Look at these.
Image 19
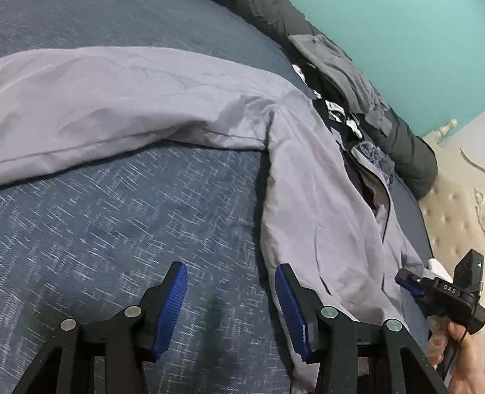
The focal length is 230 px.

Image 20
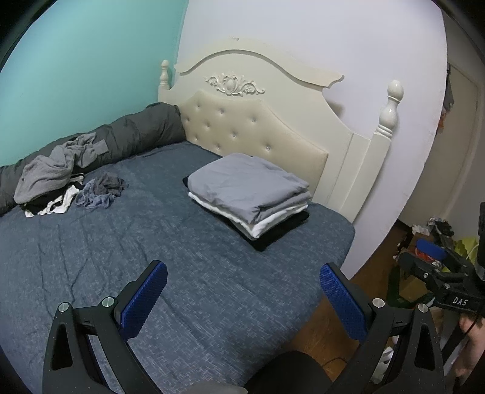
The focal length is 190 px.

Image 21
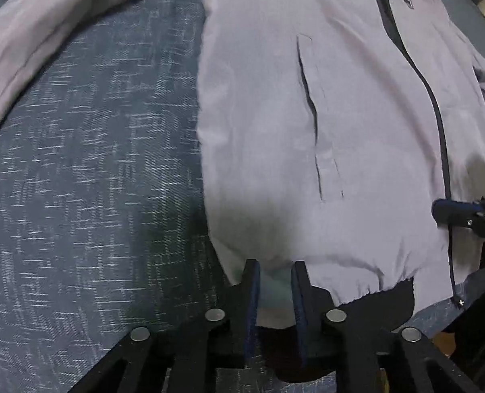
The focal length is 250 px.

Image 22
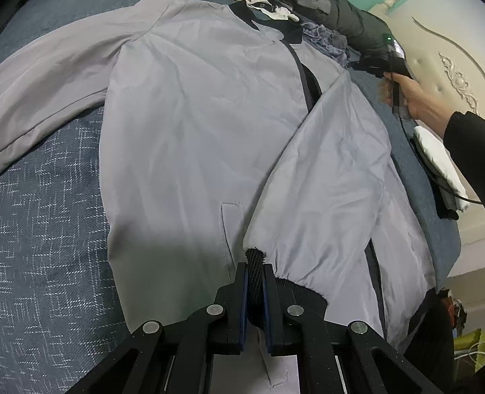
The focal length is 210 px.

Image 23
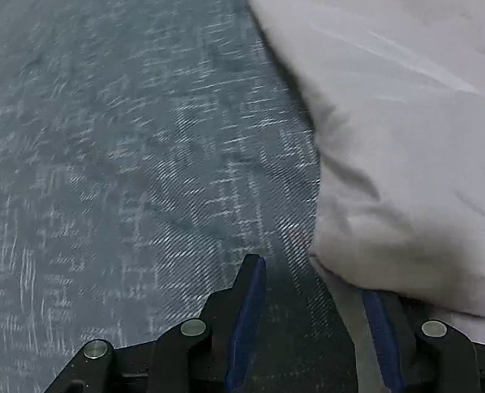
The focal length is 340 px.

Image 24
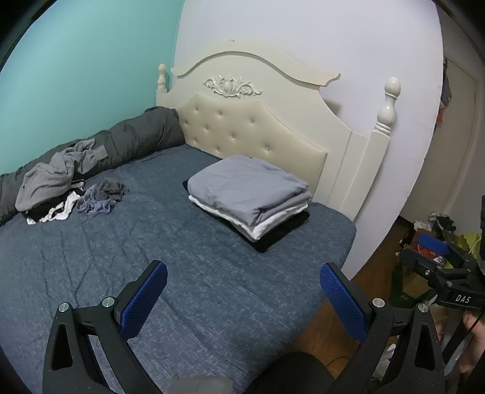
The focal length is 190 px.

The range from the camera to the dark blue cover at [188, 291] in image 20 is 39.6cm.
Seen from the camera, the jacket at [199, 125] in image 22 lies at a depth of 15.3cm.
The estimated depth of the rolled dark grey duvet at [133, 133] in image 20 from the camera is 85.0cm.
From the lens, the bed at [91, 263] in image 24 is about 40.0cm away.
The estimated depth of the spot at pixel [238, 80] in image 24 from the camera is 71.3cm.
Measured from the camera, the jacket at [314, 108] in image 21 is 16.7cm away.
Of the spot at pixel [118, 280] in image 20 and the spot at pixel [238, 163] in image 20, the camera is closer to the spot at pixel [118, 280] in image 20.
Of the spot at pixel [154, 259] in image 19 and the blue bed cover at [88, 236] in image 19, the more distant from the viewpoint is the spot at pixel [154, 259] in image 19.
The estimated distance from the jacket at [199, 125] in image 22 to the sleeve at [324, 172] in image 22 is 13.2cm.
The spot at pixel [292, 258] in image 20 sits 50.1cm from the camera.
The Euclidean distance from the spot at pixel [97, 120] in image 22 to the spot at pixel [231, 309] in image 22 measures 16.0cm.
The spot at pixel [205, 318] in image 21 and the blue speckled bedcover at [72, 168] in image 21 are 12.8cm apart.
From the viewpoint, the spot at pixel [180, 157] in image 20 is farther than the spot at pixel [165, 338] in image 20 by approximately 65.5cm.
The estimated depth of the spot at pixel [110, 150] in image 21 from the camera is 14.2cm.
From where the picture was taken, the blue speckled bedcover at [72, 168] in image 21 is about 13.3cm away.
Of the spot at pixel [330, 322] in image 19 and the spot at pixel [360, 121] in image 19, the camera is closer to the spot at pixel [330, 322] in image 19.
